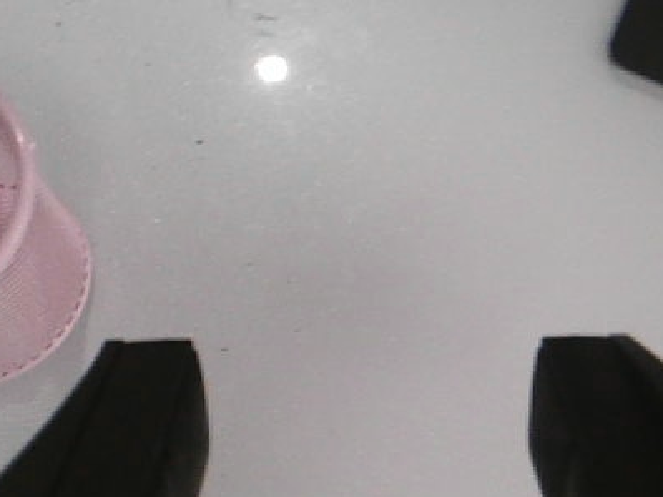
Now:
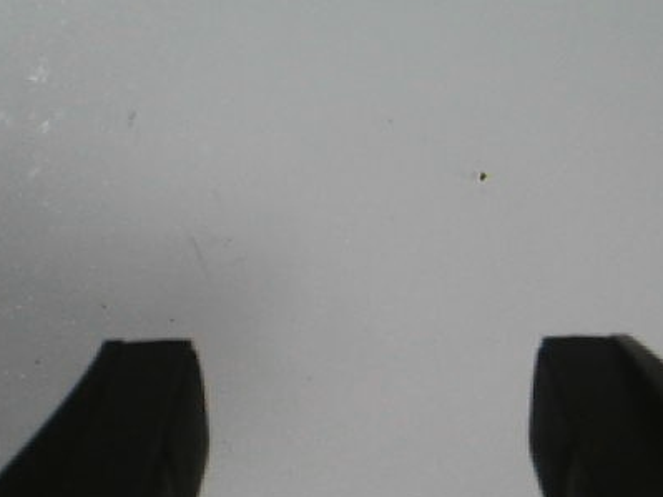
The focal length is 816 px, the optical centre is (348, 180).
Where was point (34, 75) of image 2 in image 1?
out of view
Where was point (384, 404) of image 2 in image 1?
out of view
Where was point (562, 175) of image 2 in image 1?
out of view
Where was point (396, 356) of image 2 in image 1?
out of view
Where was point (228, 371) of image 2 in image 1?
out of view
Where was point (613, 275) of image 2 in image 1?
out of view
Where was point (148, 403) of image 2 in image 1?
on the gripper
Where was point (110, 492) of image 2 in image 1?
on the gripper
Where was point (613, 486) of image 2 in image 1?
on the gripper
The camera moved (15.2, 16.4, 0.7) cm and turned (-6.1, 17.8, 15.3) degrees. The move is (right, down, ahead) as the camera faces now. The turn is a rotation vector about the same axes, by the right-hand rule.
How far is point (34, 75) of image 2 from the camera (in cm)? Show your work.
Match in image 1: out of view, so can't triangulate
Estimated depth ≈ 32.1 cm
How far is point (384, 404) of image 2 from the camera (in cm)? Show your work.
Match in image 1: out of view, so can't triangulate
Estimated depth ≈ 31.8 cm
